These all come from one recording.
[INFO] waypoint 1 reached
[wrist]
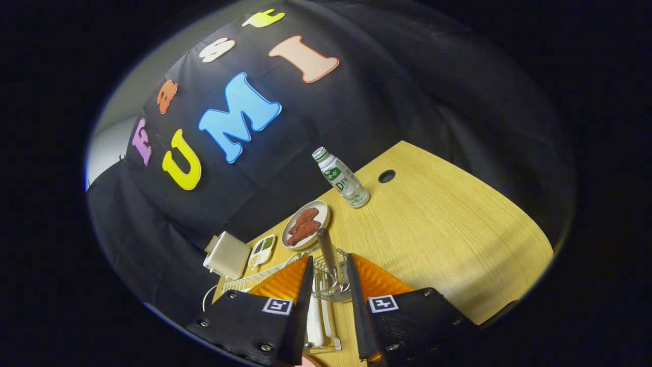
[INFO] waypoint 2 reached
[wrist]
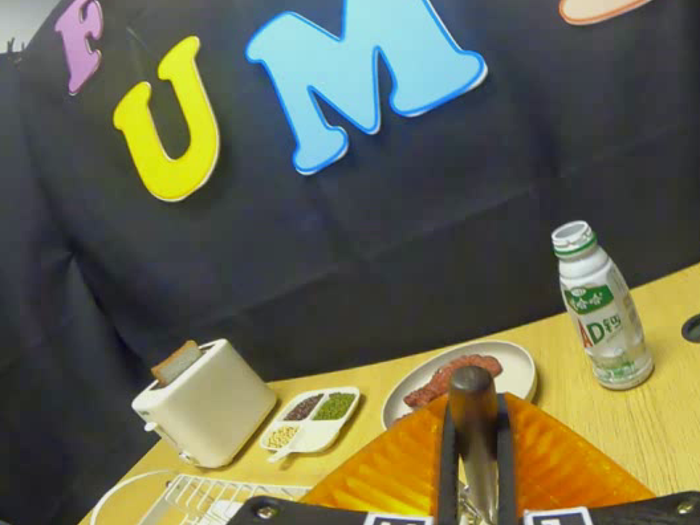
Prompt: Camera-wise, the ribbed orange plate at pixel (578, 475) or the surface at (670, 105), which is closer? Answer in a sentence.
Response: I'd say the ribbed orange plate at pixel (578, 475).

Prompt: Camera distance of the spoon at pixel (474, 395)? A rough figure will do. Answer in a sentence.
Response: It's about 4 in away.

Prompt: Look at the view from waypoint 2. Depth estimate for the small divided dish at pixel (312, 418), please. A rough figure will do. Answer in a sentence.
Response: That's 24 in.

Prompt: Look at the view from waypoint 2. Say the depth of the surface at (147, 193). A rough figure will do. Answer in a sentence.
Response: It's 34 in away.

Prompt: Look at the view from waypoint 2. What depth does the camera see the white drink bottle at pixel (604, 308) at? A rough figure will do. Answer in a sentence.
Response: The white drink bottle at pixel (604, 308) sits about 12 in away.

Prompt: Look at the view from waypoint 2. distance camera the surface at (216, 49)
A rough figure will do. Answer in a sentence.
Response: That's 28 in.

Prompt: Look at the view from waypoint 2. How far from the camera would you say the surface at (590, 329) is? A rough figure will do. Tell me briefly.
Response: About 13 in.

